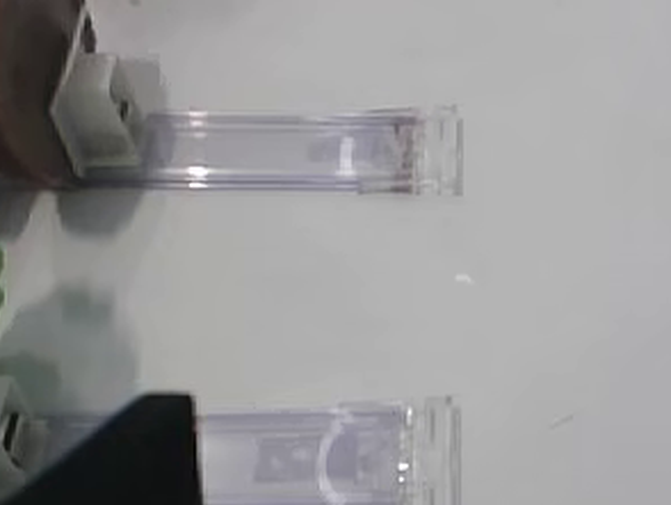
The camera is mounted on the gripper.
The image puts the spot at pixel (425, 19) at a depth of 0.435 m.
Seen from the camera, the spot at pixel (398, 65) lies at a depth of 0.420 m.
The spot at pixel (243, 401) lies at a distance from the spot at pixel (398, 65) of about 0.150 m.
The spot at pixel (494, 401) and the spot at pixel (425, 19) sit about 0.171 m from each other.
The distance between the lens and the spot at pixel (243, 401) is 0.337 m.
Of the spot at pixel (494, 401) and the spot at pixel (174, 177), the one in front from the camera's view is the spot at pixel (494, 401).
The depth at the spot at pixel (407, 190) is 0.382 m.
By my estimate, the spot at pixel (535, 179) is 0.383 m from the camera.
